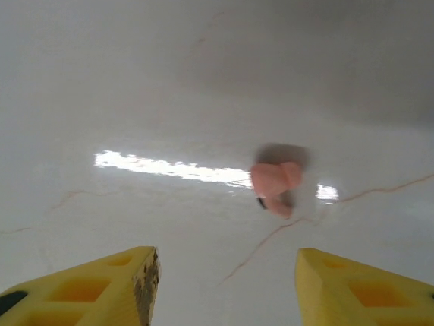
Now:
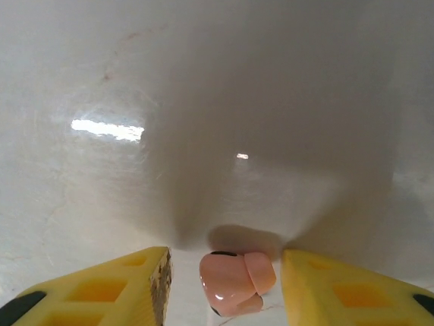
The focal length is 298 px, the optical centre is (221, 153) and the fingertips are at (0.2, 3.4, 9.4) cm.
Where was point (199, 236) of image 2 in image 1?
[248, 151]
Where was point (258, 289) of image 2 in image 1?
[292, 186]
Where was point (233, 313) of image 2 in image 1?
[274, 205]
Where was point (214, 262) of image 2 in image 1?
[260, 168]
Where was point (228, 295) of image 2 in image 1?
[270, 190]
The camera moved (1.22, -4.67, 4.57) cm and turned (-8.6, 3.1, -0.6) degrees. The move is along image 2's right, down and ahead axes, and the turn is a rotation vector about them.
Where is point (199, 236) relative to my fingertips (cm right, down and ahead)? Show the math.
Match in image 1: (248, 151)
Lens distortion: small
Corrected for the turn = (248, 151) rotated by (8.6, -3.1, 0.6) degrees = (232, 106)
Shift in y = 106 - 236 = -130 px
Pixels from centre = 106 - 153 = -47 px
Depth = (focal length * move down - pixels from centre * move ahead) / shift = (298 * (-4.67) - (-47) * 4.57) / (-130) = (-1391.66 - (-214.79)) / (-130) = -1176.87 / (-130) = 9.1 cm
Right of the camera = (x - centre x) * depth / focal length = (199 - 221) * 9.1 / 298 = -0.7 cm
Down from the camera = (y - centre y) * depth / focal length = (236 - 153) * 9.1 / 298 = 2.5 cm
Offset = (right, down, depth) - fingertips = (-0.7, 2.5, 9.1) - (0.2, 3.4, 9.4) = (-0.9, -0.9, -0.3) cm
Is that point where the fingertips would close? yes
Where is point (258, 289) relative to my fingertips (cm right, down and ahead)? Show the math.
Match in image 1: (292, 186)
Lens distortion: small
Corrected for the turn = (292, 186) rotated by (8.6, -3.1, 0.6) degrees = (275, 142)
Shift in y = 142 - 289 = -147 px
Pixels from centre = 142 - 153 = -11 px
Depth = (focal length * move down - pixels from centre * move ahead) / shift = (298 * (-4.67) - (-11) * 4.57) / (-147) = (-1391.66 - (-50.27)) / (-147) = -1341.39 / (-147) = 9.1 cm
Right of the camera = (x - centre x) * depth / focal length = (258 - 221) * 9.1 / 298 = 1.1 cm
Down from the camera = (y - centre y) * depth / focal length = (289 - 153) * 9.1 / 298 = 4.2 cm
Offset = (right, down, depth) - fingertips = (1.1, 4.2, 9.1) - (0.2, 3.4, 9.4) = (0.9, 0.8, -0.3) cm
Is that point where the fingertips would close? yes
